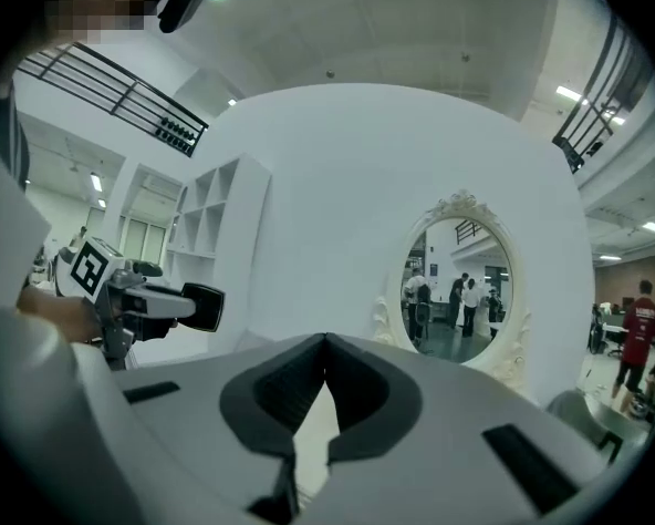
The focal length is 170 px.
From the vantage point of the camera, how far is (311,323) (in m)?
0.759

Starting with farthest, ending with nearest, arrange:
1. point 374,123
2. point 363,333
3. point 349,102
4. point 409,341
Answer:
1. point 349,102
2. point 374,123
3. point 363,333
4. point 409,341

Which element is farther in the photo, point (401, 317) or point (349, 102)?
point (349, 102)

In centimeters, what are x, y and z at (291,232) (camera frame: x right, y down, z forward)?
(-19.6, -16.5, 88.5)

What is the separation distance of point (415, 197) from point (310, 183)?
561 millimetres

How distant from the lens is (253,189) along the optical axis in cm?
93.0

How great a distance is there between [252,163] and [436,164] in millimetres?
1017

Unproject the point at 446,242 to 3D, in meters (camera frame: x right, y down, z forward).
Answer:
(0.457, -0.074, 0.561)

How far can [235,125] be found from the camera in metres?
1.518

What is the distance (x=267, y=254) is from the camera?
3.076 feet

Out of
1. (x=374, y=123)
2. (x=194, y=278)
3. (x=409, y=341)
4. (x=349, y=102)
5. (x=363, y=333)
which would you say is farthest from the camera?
(x=194, y=278)

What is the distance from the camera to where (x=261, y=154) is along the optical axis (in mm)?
1135

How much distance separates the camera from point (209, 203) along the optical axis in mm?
923

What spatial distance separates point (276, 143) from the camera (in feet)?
3.566

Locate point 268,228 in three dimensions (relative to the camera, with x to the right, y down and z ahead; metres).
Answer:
(-0.359, -0.203, 0.966)

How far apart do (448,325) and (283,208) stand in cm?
98.5

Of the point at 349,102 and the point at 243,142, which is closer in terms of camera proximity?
the point at 349,102

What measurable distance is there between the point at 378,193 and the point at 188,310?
0.772 m

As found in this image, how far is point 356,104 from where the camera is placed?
0.837 meters

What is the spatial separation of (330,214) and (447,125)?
0.794 metres

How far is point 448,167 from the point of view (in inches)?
22.96

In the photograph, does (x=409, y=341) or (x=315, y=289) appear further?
(x=315, y=289)

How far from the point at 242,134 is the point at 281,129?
642mm
